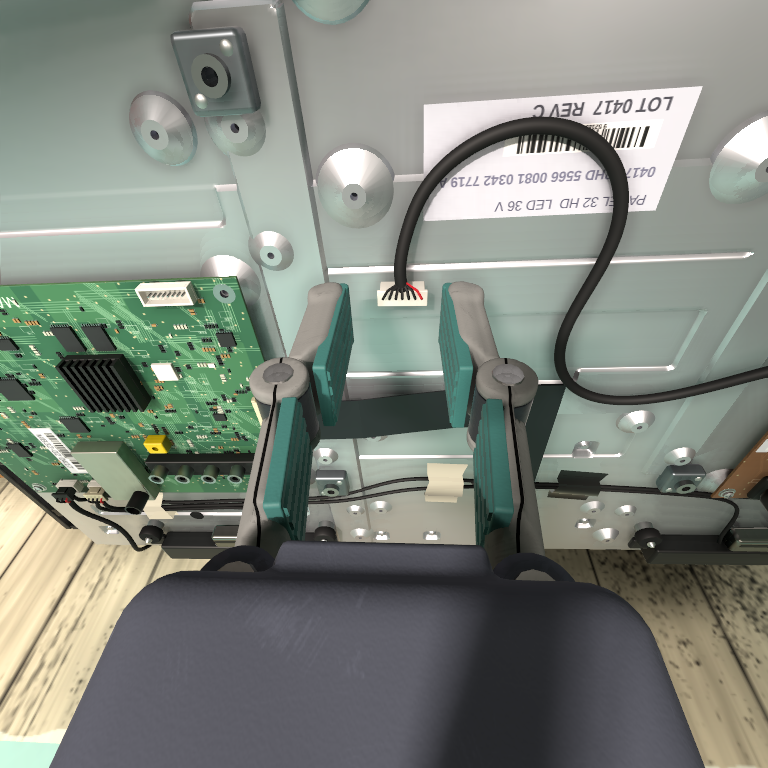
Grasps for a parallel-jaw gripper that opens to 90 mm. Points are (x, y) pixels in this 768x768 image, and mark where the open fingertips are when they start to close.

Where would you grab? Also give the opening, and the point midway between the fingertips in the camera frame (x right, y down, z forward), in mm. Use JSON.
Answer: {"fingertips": [[59, 381], [159, 379]], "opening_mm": 51, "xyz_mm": [-133, -2, 199]}

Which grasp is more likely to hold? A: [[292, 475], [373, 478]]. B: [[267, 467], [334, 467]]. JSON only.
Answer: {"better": "A", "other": "finger_hits_object"}

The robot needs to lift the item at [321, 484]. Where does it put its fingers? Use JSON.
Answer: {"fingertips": [[300, 478], [366, 479]]}

